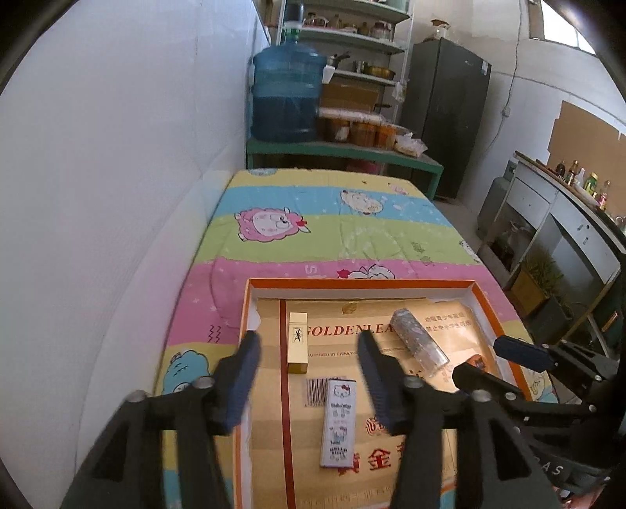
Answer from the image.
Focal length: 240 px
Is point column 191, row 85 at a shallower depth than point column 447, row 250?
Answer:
Yes
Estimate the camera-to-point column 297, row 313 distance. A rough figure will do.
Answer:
Roughly 236 mm
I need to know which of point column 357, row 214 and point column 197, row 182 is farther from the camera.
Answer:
Point column 357, row 214
